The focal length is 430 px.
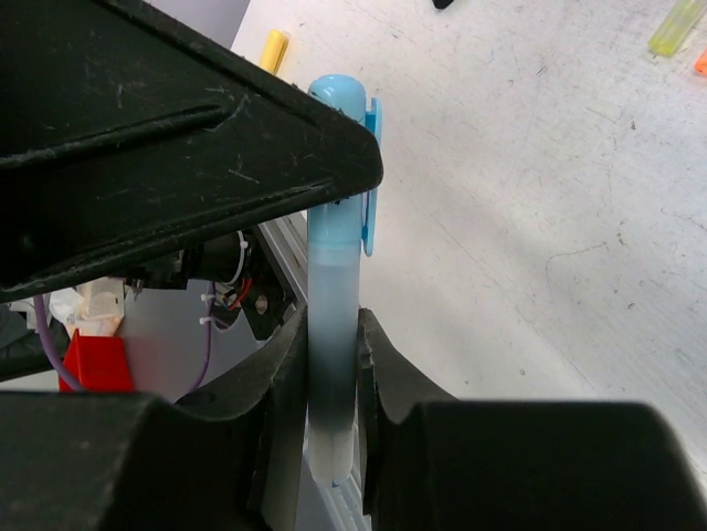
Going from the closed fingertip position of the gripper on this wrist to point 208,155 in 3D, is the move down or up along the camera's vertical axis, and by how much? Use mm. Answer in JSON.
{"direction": "up", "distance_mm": 41}

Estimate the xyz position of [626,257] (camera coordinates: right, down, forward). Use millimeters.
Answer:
(134, -7, 211)

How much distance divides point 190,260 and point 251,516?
1.299 ft

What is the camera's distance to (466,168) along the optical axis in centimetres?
28.6

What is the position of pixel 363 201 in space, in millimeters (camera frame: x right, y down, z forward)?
(3, -19, 117)

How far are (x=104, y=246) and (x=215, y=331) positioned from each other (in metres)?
0.46

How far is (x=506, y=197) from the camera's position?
0.26 metres

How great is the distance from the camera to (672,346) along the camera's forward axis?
0.19 metres

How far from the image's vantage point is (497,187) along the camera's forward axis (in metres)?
0.27

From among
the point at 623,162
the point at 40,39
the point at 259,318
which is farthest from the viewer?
the point at 259,318

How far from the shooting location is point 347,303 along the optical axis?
116 millimetres

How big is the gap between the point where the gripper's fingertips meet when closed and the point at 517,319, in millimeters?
141

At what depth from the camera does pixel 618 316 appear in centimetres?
21.1

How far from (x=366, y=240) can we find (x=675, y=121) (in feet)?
0.59

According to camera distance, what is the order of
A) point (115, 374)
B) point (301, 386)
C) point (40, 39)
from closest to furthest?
point (40, 39) < point (301, 386) < point (115, 374)

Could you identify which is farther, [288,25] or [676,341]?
[288,25]

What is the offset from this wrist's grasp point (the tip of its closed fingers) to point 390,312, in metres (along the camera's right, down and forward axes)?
(0.033, 0.013, 0.172)

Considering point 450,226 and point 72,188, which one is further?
point 450,226

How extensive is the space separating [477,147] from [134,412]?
28.1 centimetres

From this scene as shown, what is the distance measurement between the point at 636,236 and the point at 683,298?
0.04 meters

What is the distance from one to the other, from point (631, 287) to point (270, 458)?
8.08 inches

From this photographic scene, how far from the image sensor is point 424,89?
32.1 cm

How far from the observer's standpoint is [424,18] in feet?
1.08

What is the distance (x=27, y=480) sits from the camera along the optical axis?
3.1cm

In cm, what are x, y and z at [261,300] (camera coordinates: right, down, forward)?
(-9.5, 2.9, 44.5)

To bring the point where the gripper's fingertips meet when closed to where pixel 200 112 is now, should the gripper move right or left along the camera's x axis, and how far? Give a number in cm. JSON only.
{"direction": "left", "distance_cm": 2.5}

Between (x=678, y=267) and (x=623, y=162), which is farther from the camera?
(x=623, y=162)
